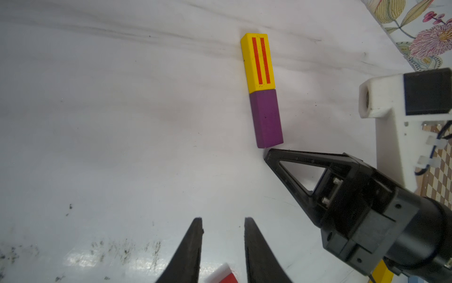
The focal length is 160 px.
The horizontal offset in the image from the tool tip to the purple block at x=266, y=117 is 5 cm right.
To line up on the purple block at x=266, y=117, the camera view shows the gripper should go up.
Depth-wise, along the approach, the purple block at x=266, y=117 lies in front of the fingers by 10 cm.
